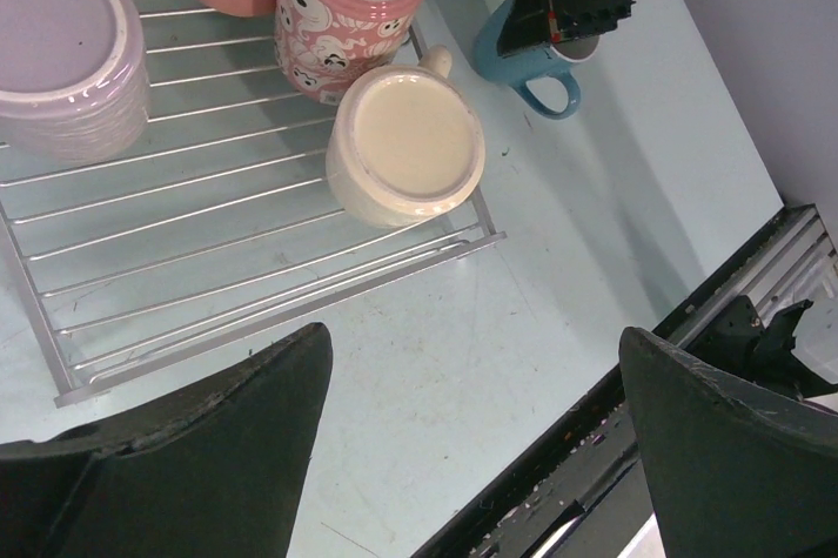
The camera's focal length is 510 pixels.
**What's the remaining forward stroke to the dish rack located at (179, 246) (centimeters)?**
18 cm.

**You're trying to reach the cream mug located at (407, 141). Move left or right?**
Left.

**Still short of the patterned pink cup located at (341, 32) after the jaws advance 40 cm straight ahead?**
No.

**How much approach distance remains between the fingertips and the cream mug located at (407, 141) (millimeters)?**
195 mm.

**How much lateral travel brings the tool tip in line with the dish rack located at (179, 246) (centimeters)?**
22 cm to the left.

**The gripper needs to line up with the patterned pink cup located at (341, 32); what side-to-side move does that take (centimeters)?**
8 cm to the left.

